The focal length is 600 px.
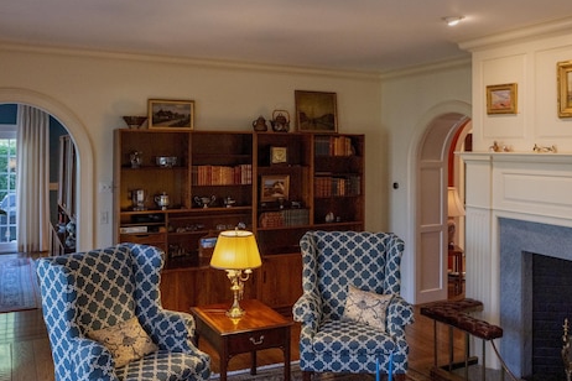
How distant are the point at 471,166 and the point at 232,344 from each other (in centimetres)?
241

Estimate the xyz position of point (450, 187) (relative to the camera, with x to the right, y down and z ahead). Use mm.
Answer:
(2262, -43, 8084)

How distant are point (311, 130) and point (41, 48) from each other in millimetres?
2771

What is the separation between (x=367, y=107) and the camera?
7010 mm

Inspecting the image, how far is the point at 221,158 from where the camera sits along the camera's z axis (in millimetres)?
6314

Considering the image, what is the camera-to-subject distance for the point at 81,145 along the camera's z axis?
5.73 m

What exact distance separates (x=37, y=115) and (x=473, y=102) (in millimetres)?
7408

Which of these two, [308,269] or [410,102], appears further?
[410,102]

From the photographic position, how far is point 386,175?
707 centimetres

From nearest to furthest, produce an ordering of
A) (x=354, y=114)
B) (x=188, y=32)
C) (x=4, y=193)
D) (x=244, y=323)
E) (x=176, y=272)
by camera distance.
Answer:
1. (x=244, y=323)
2. (x=188, y=32)
3. (x=176, y=272)
4. (x=354, y=114)
5. (x=4, y=193)

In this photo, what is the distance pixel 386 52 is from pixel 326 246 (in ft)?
6.80

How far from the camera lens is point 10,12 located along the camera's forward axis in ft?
14.0

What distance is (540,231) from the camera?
4260mm

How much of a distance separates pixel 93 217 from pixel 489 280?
12.1 ft

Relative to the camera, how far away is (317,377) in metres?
4.47

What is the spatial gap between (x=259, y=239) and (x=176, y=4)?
317cm

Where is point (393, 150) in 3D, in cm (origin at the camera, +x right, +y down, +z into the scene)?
(126, -47, 692)

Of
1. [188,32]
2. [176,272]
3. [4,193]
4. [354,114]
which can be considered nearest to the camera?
[188,32]

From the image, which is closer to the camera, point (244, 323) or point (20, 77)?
point (244, 323)

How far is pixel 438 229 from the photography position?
6.84m

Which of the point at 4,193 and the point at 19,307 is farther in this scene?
the point at 4,193

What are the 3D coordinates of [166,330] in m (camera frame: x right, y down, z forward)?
(-0.73, 0.87, 3.72)

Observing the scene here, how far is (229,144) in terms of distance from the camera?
6377 mm
